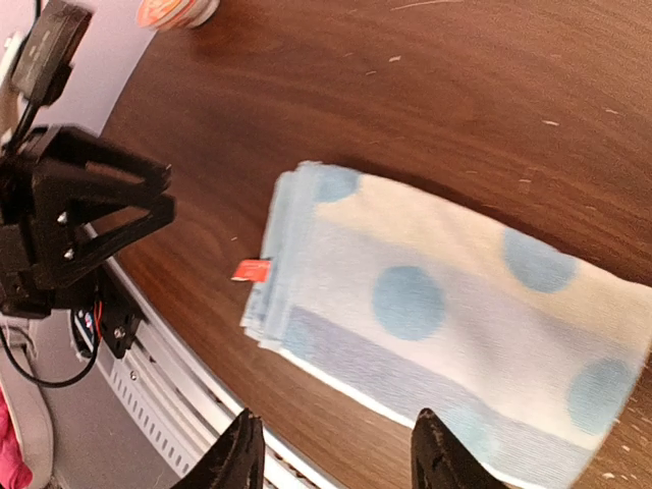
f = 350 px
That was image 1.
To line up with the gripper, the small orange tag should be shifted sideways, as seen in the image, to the right.
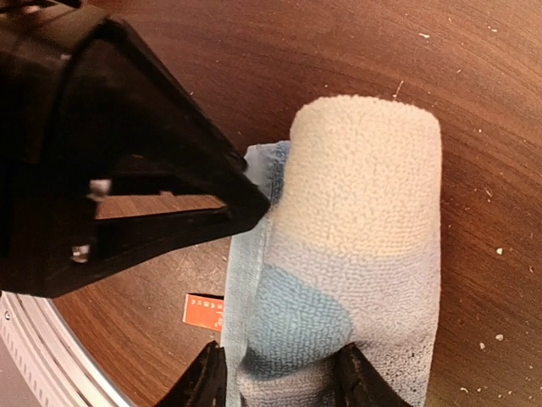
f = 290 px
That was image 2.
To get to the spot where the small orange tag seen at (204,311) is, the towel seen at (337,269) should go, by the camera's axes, 2.2 inches to the left, 1.4 inches down and 2.1 inches forward.
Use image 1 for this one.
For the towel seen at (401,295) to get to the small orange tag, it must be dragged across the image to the left.
